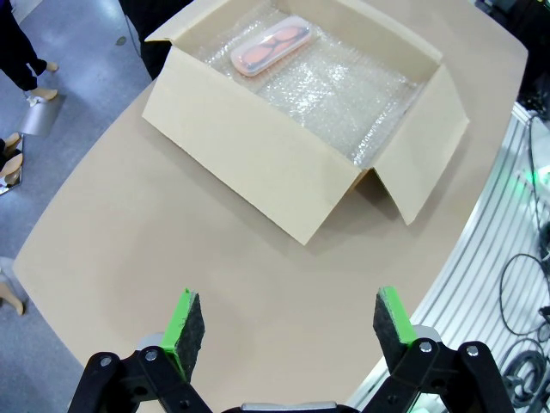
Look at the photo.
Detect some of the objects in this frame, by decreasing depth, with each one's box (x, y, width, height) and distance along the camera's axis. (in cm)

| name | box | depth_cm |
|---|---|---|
| clear bubble wrap | [192, 0, 231, 168] | 49.4 |
| open cardboard box | [143, 0, 325, 244] | 40.5 |

